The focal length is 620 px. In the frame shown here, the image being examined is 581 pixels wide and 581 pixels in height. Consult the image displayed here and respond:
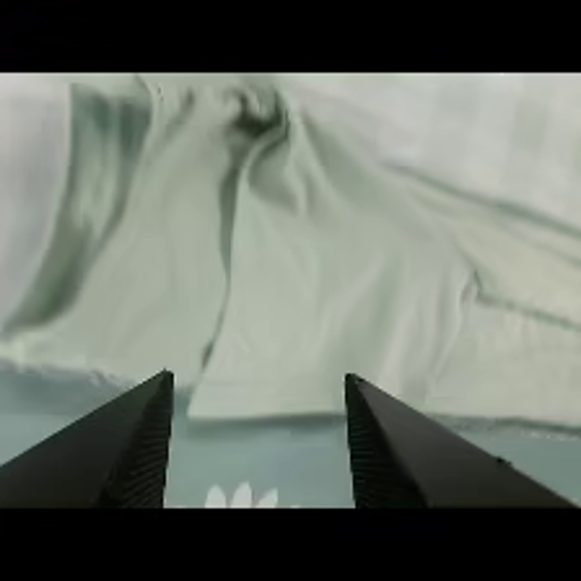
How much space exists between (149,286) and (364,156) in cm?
16.3

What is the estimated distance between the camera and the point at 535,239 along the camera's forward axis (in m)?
0.483

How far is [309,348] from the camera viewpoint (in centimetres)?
38.2

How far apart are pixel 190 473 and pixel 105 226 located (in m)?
0.142

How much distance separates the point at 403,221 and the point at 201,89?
0.526 feet

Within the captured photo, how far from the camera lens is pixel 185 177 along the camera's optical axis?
33.4 cm

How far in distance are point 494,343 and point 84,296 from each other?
306 millimetres

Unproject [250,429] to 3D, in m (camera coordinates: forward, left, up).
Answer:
(0.363, 0.012, -0.075)

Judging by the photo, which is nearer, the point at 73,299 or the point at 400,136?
the point at 73,299

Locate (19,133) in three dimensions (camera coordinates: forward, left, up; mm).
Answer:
(290, 117, 78)

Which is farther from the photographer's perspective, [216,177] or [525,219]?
[525,219]

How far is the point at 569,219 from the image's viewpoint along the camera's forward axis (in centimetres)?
50.3

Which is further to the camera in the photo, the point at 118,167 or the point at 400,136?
the point at 400,136

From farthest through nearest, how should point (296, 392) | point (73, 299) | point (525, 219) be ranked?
point (525, 219) → point (296, 392) → point (73, 299)

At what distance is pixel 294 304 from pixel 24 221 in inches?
6.22

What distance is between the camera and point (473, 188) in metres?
0.445

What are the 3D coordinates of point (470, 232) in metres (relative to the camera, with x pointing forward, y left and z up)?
(0.447, -0.143, 0.049)

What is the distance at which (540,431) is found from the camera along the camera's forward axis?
501 millimetres

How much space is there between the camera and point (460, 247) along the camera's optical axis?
44.2cm

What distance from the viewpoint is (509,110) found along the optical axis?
0.460m

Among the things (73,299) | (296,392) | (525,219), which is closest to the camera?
(73,299)

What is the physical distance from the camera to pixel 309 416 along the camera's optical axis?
385 mm

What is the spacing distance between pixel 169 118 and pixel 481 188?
23.9 centimetres
